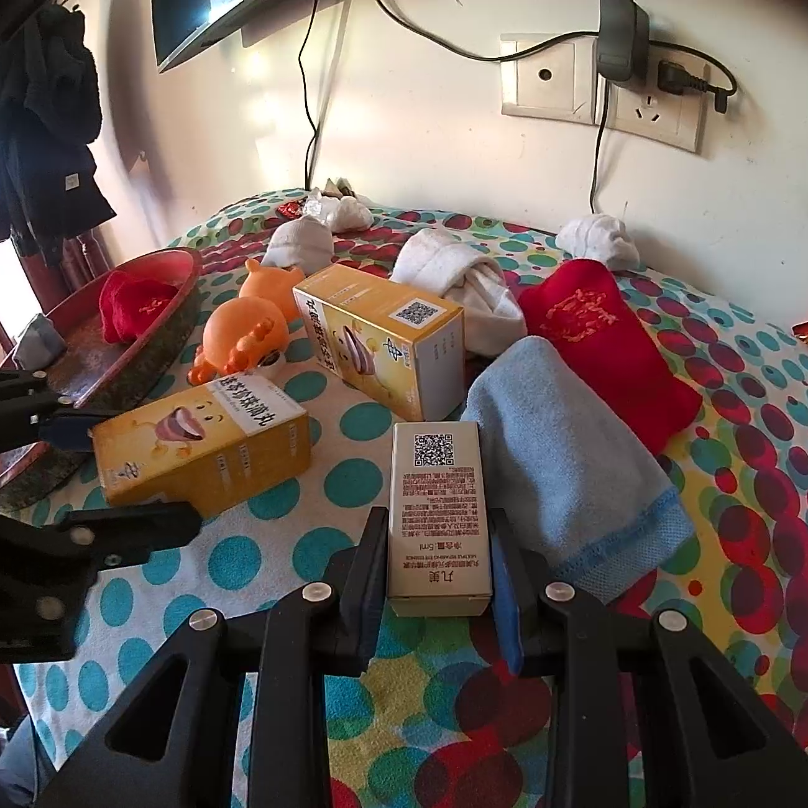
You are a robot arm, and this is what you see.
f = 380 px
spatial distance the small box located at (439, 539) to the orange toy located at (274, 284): 0.17 metres
